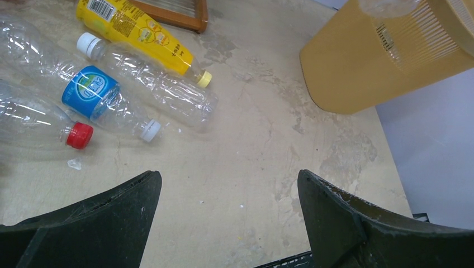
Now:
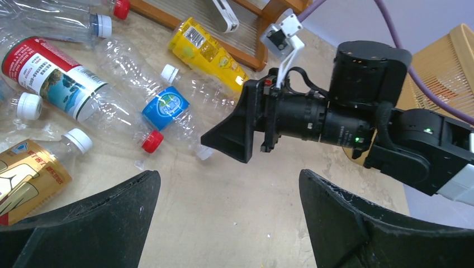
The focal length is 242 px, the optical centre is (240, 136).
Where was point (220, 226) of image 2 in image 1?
[185, 209]
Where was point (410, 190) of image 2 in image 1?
[388, 126]
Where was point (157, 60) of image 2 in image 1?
[72, 41]
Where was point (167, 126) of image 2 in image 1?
[95, 111]
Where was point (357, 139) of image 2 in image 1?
moved
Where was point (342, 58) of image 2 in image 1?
moved
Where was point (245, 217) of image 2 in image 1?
[212, 193]
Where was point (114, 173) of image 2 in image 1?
[45, 180]
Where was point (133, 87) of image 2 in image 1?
[43, 78]
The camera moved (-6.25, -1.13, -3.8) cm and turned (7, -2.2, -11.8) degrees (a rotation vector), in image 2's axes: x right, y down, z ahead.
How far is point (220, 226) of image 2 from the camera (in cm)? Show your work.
In image 1: (185, 209)
Lens distortion: small
Corrected for the turn = (185, 209) rotated by (-7, 2.2, 11.8) degrees = (175, 229)
Shift in x = 175 - 220 = -45 px
Pixels from centre = 175 - 240 = -65 px
Depth = (focal length · move right - pixels from centre · move ahead) / shift = (242 · (-6.25) - (-65) · (-3.8)) / (-45) = (-1512.5 - 247) / (-45) = -1759.5 / (-45) = 39.1 cm
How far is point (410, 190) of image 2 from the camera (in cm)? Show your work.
In image 1: (388, 126)
Lens distortion: small
Corrected for the turn = (388, 126) rotated by (-7, 2.2, 11.8) degrees = (398, 188)
Shift in x = 398 - 410 = -12 px
Pixels from centre = 398 - 240 = 158 px
Depth = (focal length · move right - pixels from centre · move ahead) / shift = (242 · (-6.25) - 158 · (-3.8)) / (-12) = (-1512.5 - (-600.4)) / (-12) = -912.1 / (-12) = 76.0 cm
